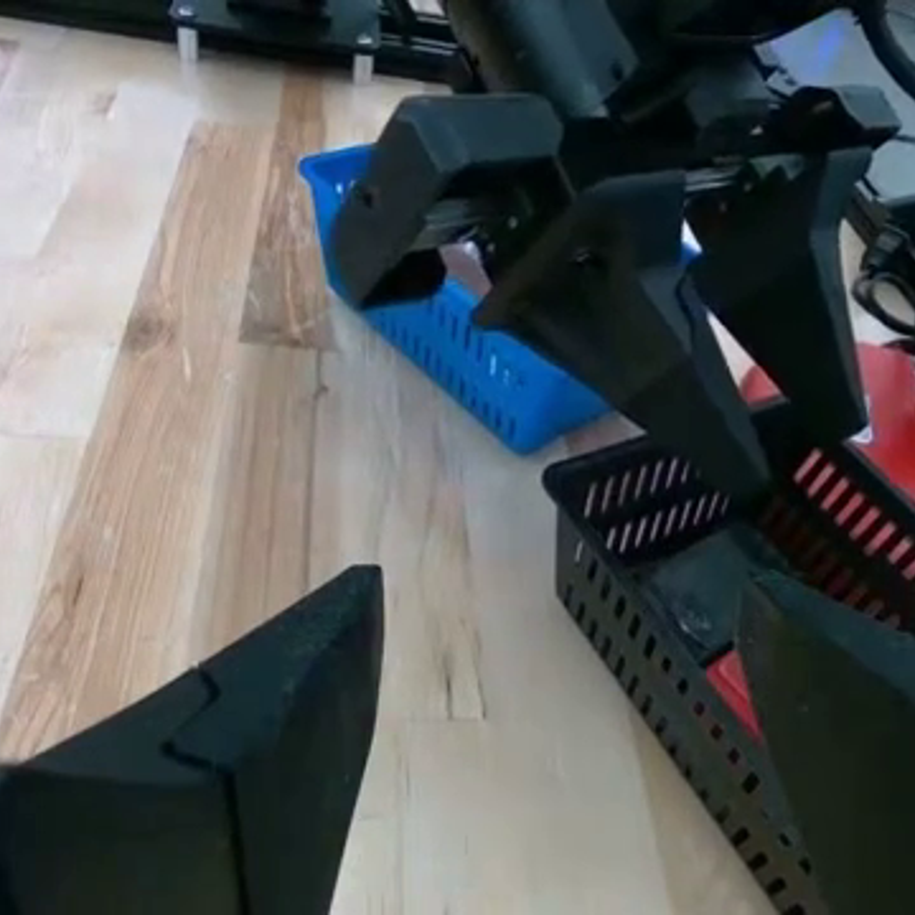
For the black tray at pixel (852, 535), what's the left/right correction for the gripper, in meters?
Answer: 0.112 right
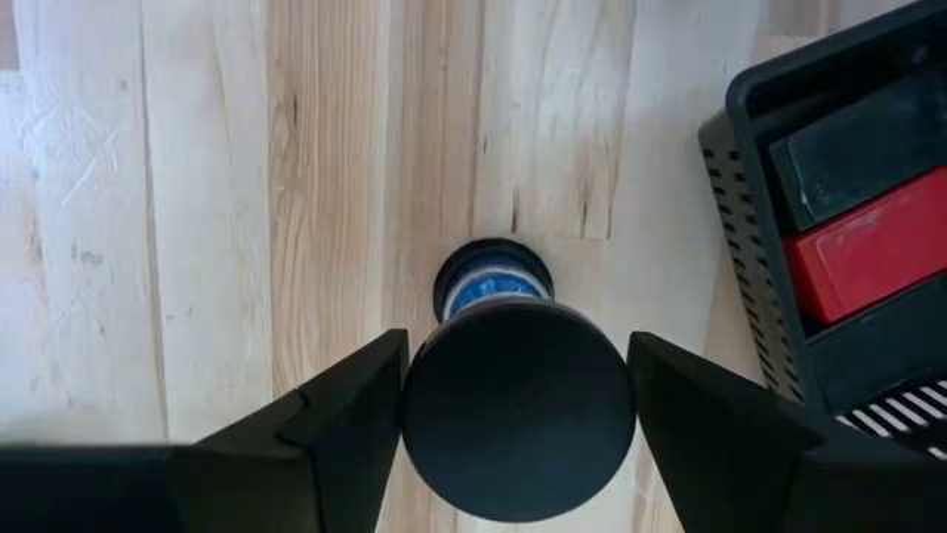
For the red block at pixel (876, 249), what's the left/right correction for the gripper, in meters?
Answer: 0.133 right
